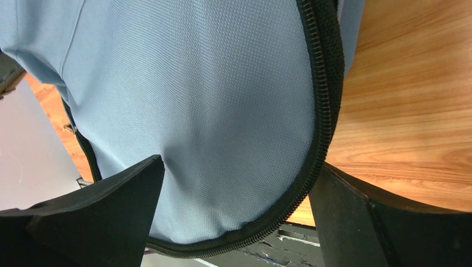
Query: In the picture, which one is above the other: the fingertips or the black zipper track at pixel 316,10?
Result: the black zipper track at pixel 316,10
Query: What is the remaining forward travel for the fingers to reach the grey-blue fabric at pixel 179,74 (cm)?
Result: 1.5cm
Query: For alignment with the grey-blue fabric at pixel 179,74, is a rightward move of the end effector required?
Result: no
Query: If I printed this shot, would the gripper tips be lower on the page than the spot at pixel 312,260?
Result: no
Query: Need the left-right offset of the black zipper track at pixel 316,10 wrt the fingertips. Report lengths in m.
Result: right by 0.033m
